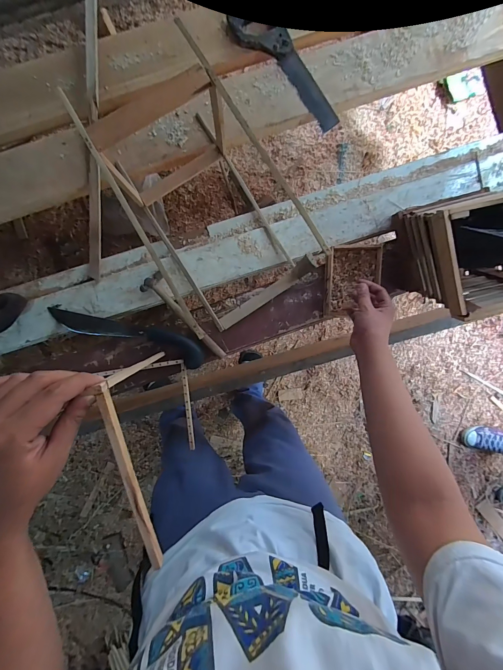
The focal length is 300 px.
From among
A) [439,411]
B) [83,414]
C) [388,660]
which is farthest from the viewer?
[439,411]

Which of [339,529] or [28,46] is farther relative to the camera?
[28,46]

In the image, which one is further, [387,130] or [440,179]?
[387,130]

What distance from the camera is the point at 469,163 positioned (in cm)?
67.2

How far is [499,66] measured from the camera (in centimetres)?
74.0

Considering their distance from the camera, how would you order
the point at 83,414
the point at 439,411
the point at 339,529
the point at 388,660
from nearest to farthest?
1. the point at 388,660
2. the point at 83,414
3. the point at 339,529
4. the point at 439,411

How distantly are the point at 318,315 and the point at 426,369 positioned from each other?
953 mm

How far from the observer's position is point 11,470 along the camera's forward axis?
239 mm

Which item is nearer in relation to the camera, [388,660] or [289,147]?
[388,660]

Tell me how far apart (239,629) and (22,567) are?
0.644 feet

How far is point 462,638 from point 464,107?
1.660m

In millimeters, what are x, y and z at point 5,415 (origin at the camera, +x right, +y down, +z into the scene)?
(-200, 65, 244)

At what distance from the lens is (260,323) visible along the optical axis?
0.706m

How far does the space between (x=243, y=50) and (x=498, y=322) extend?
4.751 ft

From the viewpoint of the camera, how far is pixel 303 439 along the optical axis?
1.372 metres

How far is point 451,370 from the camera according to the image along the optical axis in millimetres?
1380

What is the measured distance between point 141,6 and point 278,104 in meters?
0.941

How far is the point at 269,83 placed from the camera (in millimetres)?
651

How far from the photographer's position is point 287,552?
0.419 metres

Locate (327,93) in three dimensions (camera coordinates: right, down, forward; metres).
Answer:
(0.167, -0.530, 0.657)

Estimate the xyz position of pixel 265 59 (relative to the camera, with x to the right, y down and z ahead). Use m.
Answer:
(0.030, -0.605, 0.656)

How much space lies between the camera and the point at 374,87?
2.151 ft

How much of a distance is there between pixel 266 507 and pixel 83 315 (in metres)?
0.563
